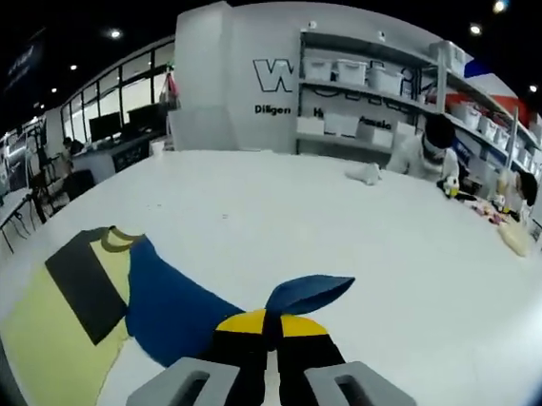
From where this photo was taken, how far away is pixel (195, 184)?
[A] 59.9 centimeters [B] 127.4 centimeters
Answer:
A
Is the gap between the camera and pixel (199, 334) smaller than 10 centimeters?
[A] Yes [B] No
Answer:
B
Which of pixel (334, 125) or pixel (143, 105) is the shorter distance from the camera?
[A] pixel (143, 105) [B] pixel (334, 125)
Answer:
B
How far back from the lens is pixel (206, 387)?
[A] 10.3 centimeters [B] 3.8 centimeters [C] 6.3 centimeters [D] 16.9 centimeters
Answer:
B
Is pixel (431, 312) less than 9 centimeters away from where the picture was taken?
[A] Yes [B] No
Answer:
B
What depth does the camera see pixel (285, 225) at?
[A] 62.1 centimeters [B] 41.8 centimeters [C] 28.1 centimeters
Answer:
B
